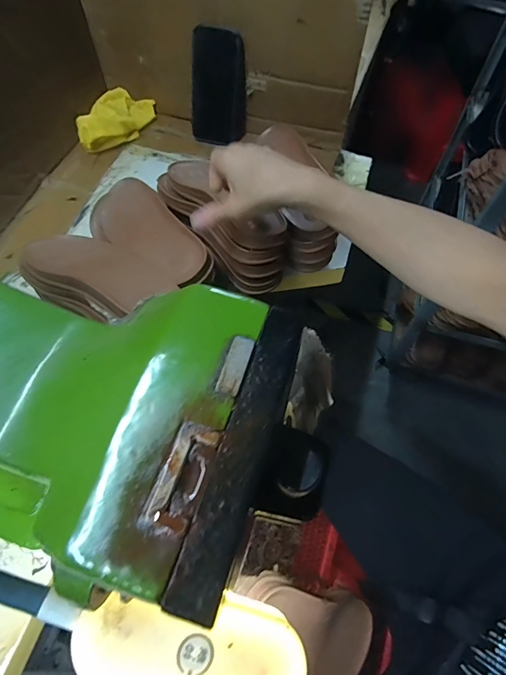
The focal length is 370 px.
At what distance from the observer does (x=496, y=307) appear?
1.061 feet

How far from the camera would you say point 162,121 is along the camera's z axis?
0.734m

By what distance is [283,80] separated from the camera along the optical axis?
0.626 m

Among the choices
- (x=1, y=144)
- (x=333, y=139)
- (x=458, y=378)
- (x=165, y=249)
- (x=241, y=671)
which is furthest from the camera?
(x=458, y=378)

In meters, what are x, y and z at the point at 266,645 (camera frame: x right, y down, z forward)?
(0.005, 0.103, 0.125)

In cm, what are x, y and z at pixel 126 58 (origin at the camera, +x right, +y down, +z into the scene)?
(-23.3, -51.2, 68.4)

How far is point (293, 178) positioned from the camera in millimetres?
339

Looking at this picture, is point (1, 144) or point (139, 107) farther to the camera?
point (139, 107)

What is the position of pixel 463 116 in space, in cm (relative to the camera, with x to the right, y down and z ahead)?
(61.5, -64.6, 108.5)

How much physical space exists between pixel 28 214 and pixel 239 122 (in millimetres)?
402

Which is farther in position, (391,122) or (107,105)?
(391,122)

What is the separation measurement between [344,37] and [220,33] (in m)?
0.193

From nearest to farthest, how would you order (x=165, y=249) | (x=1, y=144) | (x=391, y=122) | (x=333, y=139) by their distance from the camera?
1. (x=165, y=249)
2. (x=1, y=144)
3. (x=333, y=139)
4. (x=391, y=122)

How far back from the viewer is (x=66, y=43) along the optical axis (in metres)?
0.629

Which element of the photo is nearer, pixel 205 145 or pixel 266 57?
pixel 266 57

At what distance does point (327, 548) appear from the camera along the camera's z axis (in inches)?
35.70

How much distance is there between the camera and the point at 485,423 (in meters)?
1.161

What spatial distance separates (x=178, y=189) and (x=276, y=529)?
910 mm

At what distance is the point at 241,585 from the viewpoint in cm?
31.6

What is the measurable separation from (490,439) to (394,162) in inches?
56.15

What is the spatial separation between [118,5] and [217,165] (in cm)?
47.3

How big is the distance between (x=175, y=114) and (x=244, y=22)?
22.0 cm

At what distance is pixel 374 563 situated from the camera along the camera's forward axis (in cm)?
56.0
